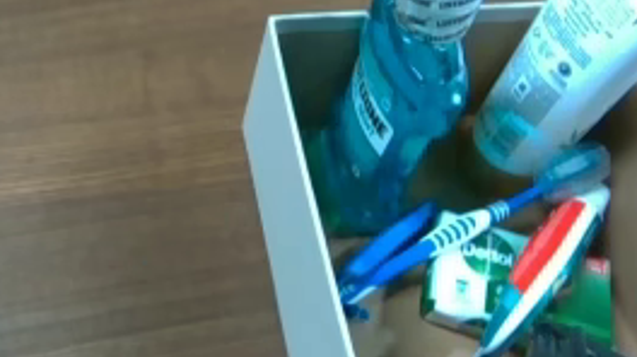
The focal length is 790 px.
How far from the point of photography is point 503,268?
0.43 m

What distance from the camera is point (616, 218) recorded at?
0.46 metres

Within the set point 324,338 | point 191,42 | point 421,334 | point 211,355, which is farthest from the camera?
point 191,42

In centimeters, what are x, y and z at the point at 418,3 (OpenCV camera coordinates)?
(4.0, -7.2, 33.2)

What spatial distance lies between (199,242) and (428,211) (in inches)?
4.88

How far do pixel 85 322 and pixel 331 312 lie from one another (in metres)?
0.14

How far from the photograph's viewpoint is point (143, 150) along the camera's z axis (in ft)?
1.48

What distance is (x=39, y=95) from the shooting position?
0.46 meters

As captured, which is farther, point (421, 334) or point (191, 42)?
point (191, 42)

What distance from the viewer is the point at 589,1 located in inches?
14.78

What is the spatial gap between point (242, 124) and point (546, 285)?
0.18 m

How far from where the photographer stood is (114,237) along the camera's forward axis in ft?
1.38

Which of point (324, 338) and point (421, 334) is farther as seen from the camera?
point (421, 334)

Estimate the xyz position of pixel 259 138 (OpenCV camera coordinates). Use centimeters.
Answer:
(-3.3, -2.2, 42.9)

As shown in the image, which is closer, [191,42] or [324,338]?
[324,338]

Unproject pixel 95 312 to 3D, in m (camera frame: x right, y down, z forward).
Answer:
(-0.115, 0.069, 0.399)

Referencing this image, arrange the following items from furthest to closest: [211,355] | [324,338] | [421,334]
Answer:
[421,334], [211,355], [324,338]

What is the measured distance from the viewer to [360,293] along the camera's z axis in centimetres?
41.3

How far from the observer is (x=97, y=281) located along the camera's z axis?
0.41m

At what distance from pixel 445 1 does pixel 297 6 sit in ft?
0.73

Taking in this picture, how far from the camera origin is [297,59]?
41.4cm

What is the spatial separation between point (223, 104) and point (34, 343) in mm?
180

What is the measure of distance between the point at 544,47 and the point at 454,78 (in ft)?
0.24
